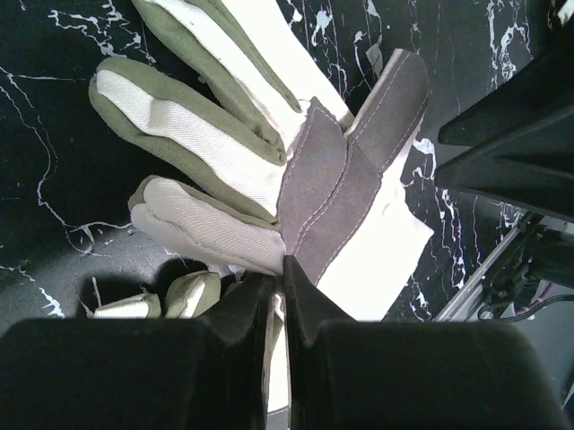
Query: Camera distance of the spot at pixel <539, 315>? I need it in cm.
Result: About 52.1 cm from the camera.
Query: Of the spot at pixel <381, 181> and the spot at pixel <216, 162>, which has the smaller depth?
Result: The spot at pixel <216, 162> is nearer the lens.
Query: Estimate depth: the spot at pixel <214, 141>. I need it in cm.
Result: 14.2 cm or so.
